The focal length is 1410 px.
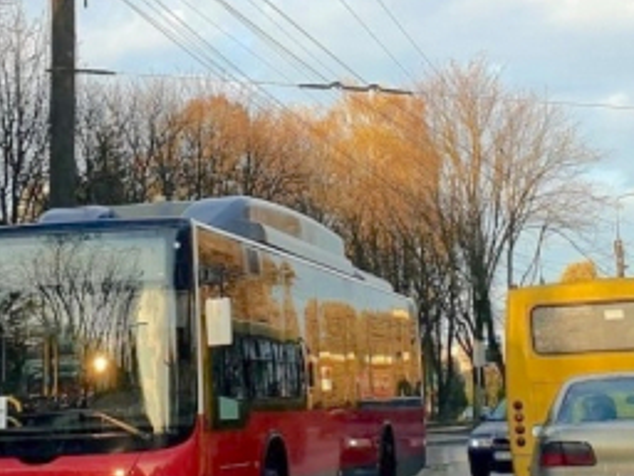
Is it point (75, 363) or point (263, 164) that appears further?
point (263, 164)

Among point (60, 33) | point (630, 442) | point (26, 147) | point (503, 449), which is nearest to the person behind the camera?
point (630, 442)

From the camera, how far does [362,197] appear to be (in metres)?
46.3

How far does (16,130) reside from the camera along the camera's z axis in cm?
4207

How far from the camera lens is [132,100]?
46027 mm

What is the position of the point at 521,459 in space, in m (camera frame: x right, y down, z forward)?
(2.75, 2.98, 19.00)

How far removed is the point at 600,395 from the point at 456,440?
37.2 metres

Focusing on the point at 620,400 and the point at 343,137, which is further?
the point at 343,137

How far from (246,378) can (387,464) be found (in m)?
7.19

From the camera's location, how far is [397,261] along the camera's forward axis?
168ft

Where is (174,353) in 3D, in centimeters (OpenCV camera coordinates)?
(-120, 97, 1176)

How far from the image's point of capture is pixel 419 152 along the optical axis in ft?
151

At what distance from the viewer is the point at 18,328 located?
1201 cm

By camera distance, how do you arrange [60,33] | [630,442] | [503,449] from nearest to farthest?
[630,442], [60,33], [503,449]

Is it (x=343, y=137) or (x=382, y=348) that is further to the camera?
(x=343, y=137)

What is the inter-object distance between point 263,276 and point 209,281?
2.09 meters

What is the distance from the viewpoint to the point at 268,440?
14.0m

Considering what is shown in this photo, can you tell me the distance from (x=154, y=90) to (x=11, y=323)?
35147mm

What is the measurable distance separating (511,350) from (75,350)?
908 cm

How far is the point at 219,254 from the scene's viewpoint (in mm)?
12913

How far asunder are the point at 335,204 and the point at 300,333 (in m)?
30.7

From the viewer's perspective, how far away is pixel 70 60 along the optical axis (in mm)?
18269

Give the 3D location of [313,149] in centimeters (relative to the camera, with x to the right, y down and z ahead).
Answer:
(-13, -290, 4655)
